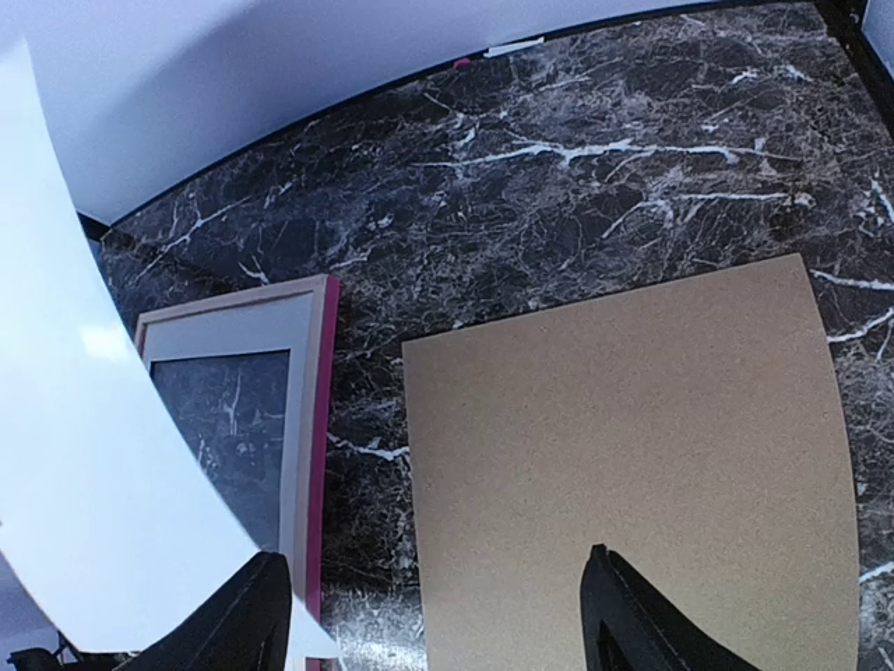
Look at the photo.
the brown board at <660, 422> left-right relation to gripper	right
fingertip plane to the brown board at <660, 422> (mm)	164
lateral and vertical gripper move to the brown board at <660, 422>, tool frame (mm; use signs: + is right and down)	(141, 81)
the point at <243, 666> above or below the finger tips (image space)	below
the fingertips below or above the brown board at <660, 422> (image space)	below
